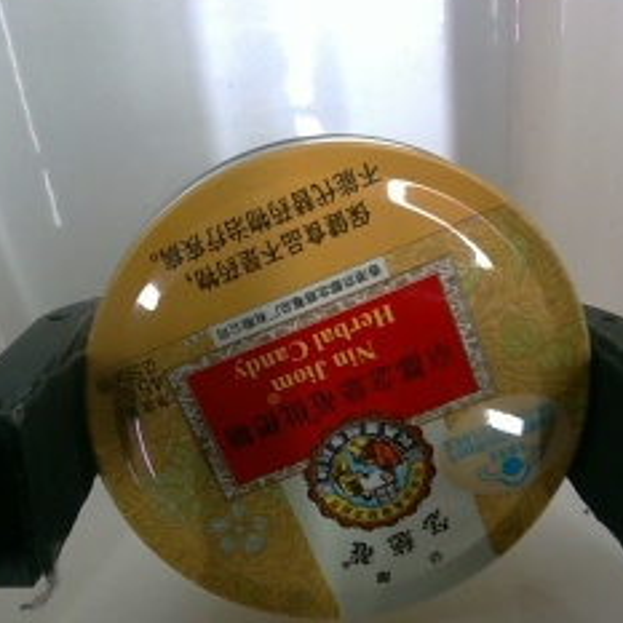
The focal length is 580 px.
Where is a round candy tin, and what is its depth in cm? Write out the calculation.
Position in the image: (338, 340)
Edges: (89, 377), (586, 377)
Size in the image = 586 - 89 = 497 px
Real size ≈ 6.8 cm
Distance = focal length · real size / size in the image = 580 · 6.8 / 497 = 7.9 cm
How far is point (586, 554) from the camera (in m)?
0.21
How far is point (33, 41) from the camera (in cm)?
13.3
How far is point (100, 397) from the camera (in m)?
0.08
